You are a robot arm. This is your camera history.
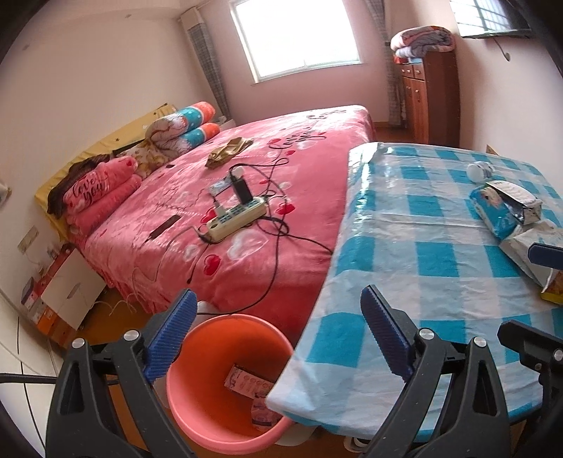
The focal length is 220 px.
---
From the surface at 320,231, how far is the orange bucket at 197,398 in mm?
Around 413 mm, point to point.

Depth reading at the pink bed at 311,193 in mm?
The camera is 585 mm from the pink bed at 311,193.

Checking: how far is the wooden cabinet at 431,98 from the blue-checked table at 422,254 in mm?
I'd say 1637 mm.

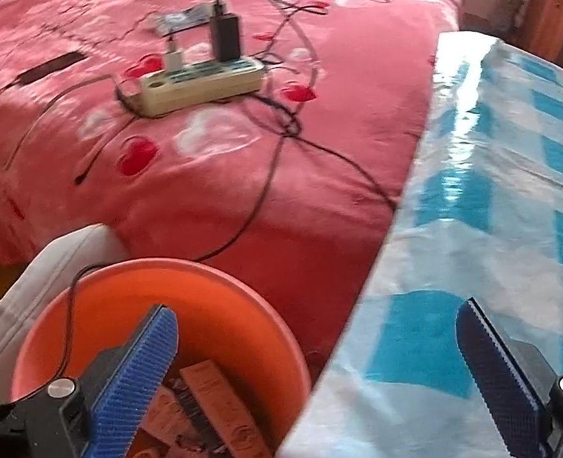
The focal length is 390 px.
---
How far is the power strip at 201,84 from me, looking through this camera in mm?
478 mm, roughly.

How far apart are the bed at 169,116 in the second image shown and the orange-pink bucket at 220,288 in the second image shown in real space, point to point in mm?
271 mm

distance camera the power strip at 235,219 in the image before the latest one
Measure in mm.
551 mm.

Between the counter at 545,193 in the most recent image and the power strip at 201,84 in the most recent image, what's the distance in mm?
Estimated: 417 mm.

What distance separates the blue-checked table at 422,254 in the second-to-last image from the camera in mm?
223 mm from the camera.

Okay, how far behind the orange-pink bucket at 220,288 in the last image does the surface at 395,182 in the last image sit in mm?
Around 108 mm, I think.

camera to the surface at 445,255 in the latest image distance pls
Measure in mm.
Estimated at 209 mm.

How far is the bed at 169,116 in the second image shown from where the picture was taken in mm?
463 mm.

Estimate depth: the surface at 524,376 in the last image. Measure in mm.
70 mm, roughly.

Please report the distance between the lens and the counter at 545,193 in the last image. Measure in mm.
Roughly 254 mm from the viewpoint.

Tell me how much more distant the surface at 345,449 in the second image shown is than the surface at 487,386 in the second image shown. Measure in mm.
By about 62 mm.

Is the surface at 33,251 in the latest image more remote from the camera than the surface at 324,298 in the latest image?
yes

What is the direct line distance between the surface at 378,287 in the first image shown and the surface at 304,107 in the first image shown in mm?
My estimate is 2838 mm.

